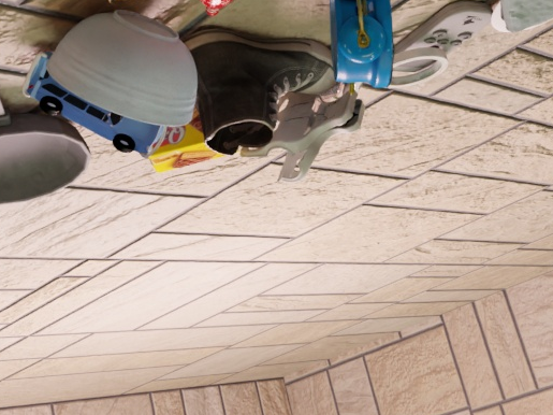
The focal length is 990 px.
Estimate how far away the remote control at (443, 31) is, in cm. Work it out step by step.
Edges: (396, 71), (484, 1)
True size across the view ≈ 13.6 cm
Size in the image = √((484 − 396)² + (71 − 1)²) = 112 px
Depth = focal length × true size ÷ size in the image = 990 × 13.6 ÷ 112 = 120.2 cm
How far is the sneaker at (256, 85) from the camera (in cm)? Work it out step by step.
Edges: (198, 83), (335, 83)
True size across the view ≈ 15.5 cm
Size in the image = 335 − 198 = 137 px
Depth = focal length × true size ÷ size in the image = 990 × 15.5 ÷ 137 = 112.0 cm
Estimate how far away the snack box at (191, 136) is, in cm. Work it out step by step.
Edges: (152, 166), (204, 135)
True size across the view ≈ 7.2 cm
Size in the image = √((204 − 152)² + (166 − 135)²) = 61 px
Depth = focal length × true size ÷ size in the image = 990 × 7.2 ÷ 61 = 116.9 cm
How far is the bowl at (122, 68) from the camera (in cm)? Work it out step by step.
Edges: (51, 52), (194, 111)
True size across the view ≈ 15.0 cm
Size in the image = √((194 − 51)² + (111 − 52)²) = 155 px
Depth = focal length × true size ÷ size in the image = 990 × 15.0 ÷ 155 = 95.8 cm
